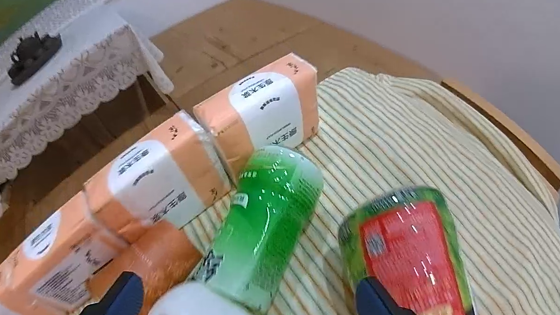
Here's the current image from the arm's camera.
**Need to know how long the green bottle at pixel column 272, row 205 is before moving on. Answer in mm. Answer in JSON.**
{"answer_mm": 114}

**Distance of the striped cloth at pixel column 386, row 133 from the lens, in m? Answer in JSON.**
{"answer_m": 0.276}

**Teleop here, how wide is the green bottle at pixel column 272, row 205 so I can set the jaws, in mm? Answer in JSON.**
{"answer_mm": 54}

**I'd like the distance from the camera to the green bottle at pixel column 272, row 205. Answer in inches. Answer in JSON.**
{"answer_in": 7.9}

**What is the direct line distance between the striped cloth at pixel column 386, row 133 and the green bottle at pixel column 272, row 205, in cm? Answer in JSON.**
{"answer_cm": 16.6}

